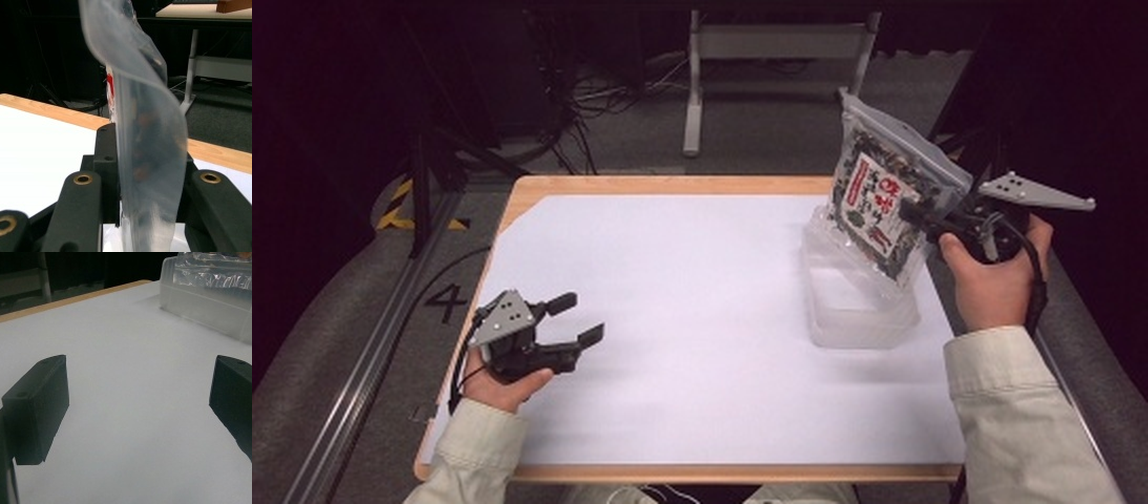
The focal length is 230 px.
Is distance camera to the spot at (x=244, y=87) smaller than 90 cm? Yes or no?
no
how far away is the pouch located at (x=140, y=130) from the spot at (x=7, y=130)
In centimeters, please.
53.9 cm
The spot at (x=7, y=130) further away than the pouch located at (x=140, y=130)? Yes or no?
yes
